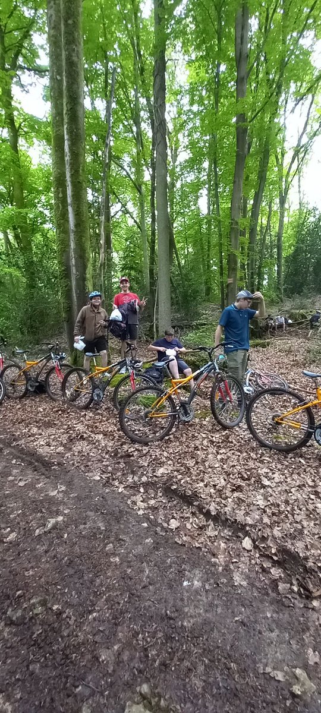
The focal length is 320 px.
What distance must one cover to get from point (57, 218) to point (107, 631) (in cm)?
782

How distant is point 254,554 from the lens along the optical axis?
2719 mm

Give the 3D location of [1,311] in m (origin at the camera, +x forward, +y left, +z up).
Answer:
(10.05, 5.05, 1.42)

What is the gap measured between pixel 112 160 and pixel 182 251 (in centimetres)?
471

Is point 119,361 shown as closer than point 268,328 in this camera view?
Yes

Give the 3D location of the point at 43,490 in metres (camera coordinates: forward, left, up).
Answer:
(3.65, 1.35, -1.55)

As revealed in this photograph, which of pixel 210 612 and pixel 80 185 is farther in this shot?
pixel 80 185

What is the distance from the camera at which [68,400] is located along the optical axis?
20.1 ft

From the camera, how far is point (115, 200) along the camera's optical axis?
13.5m

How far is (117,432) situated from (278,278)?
12658 millimetres

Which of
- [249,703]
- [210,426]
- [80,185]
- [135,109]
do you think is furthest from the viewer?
[135,109]

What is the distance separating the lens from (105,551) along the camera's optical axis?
2768mm

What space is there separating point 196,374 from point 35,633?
11.7 ft

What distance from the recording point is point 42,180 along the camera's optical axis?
38.7 feet

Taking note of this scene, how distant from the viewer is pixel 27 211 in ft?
35.7

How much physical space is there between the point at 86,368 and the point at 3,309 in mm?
5493

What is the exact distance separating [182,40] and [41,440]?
29.0 ft

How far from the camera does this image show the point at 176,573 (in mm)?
2562

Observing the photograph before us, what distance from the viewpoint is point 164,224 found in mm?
6715

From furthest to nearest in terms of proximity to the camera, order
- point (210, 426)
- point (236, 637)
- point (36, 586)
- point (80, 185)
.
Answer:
1. point (80, 185)
2. point (210, 426)
3. point (36, 586)
4. point (236, 637)

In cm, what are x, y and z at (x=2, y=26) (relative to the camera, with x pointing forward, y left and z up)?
(1087, 544, 1134)

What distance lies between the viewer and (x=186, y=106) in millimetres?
10547
